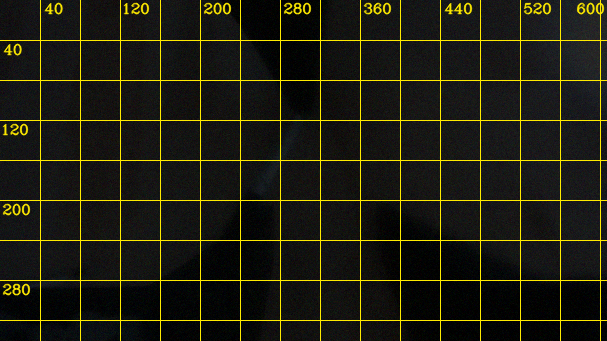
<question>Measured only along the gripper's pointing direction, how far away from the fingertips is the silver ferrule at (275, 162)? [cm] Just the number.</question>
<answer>4.4</answer>
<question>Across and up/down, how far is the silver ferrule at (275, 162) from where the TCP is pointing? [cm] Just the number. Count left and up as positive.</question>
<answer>[2.3, 0.6]</answer>
